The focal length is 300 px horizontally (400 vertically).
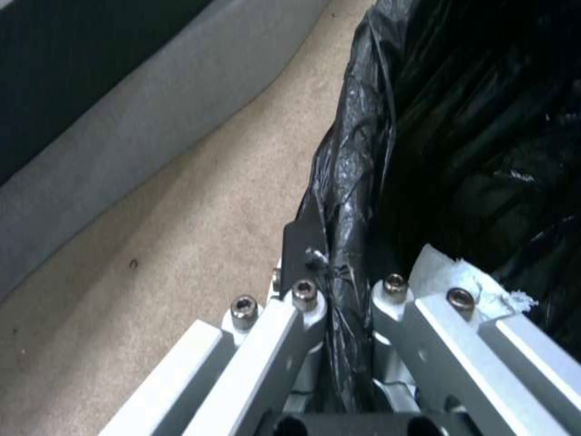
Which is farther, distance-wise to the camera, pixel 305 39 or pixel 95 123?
pixel 305 39

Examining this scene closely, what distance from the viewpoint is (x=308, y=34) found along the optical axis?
75.5cm

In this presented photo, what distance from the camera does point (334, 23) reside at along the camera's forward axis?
76.6cm

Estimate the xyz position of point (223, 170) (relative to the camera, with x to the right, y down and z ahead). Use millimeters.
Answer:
(-133, -76, 588)

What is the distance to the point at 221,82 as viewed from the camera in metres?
0.590

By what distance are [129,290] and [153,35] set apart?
0.315 meters

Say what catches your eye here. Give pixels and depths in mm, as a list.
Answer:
- black bag (376,157): 124 mm

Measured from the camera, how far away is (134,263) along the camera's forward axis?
20.60 inches

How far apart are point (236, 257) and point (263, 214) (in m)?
0.076

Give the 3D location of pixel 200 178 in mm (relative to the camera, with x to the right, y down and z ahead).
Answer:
(-179, -64, 587)

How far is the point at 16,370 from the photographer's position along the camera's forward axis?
466 millimetres

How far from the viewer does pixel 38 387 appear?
448 millimetres

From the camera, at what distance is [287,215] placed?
0.517 m

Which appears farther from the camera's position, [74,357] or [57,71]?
[74,357]

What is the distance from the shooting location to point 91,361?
0.453m

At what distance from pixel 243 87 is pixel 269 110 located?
0.217 ft

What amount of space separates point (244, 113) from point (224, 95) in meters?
0.058

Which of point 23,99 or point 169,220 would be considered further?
point 169,220
